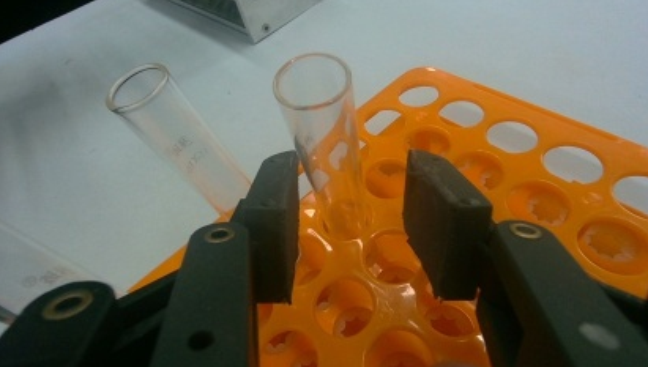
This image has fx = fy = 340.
Input: Give a pixel on an orange rack, and its distance along the optical axis in inches.
Output: 544,189, 4.5 inches
Input: What's the depth of the spot at 22,158 in this frame?
Output: ~10.9 inches
Input: In three-dimensional space, how far apart are the spot at 412,219 and the spot at 197,57?
Output: ~11.6 inches
